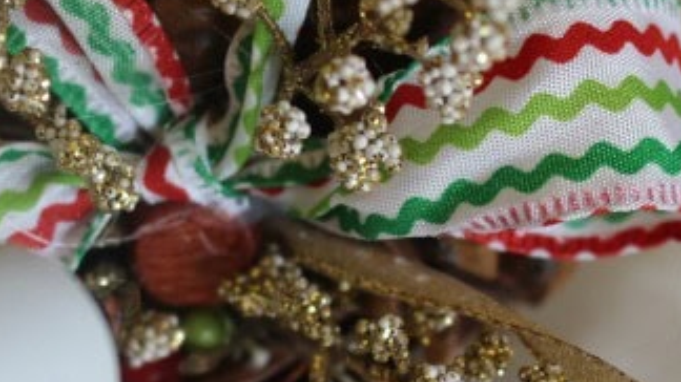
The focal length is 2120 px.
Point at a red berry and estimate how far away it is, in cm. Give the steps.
Pixel: (190, 252)
Opposite edges: (133, 261), (255, 244)
Apparent size = √((255 - 133)² + (261 - 244)²) = 123 px
Real size ≈ 1.4 cm
Distance from the camera = focal length · real size / apparent size = 2120 · 1.4 / 123 = 24.1 cm
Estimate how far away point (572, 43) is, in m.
0.229
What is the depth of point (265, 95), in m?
0.230
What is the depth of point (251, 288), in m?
0.245
